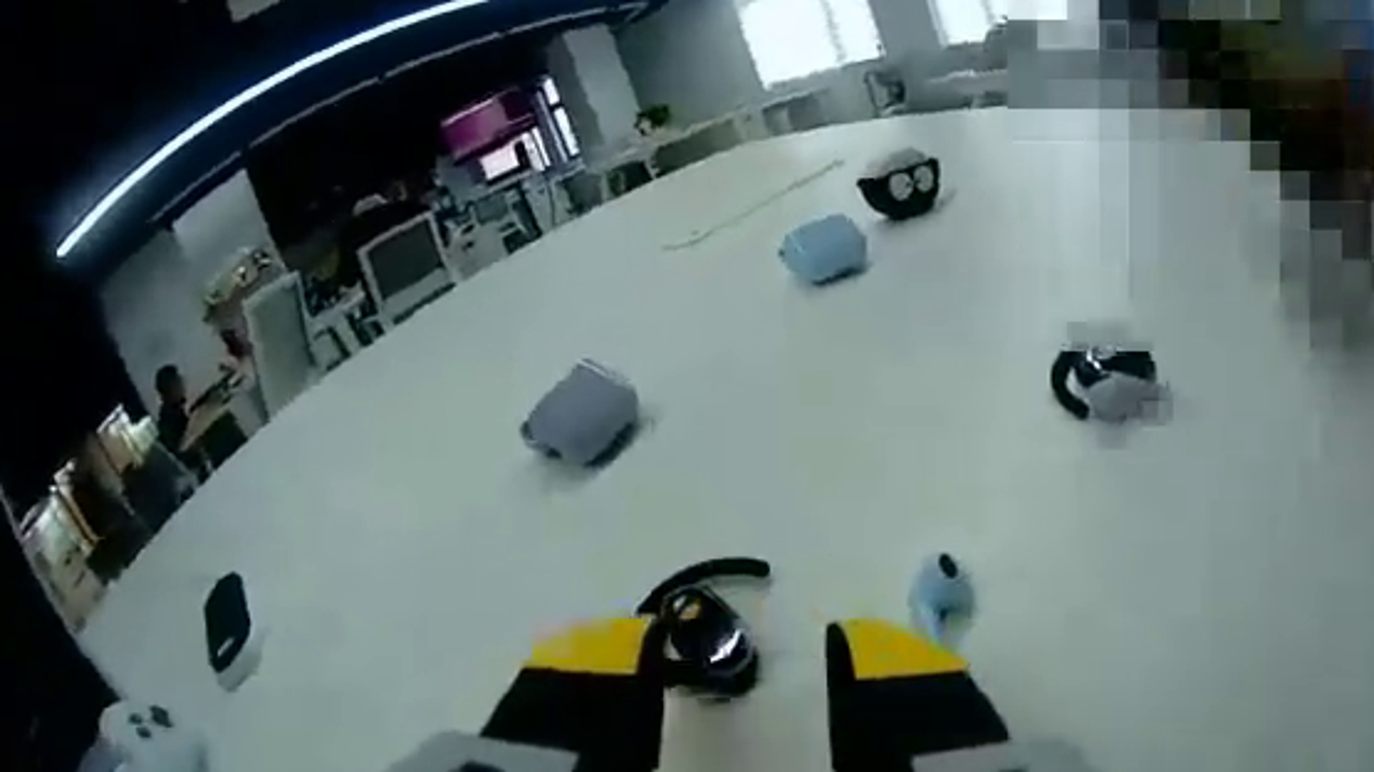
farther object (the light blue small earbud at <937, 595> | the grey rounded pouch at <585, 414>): grey rounded pouch
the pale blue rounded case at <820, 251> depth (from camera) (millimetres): 314
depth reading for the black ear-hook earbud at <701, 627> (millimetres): 122
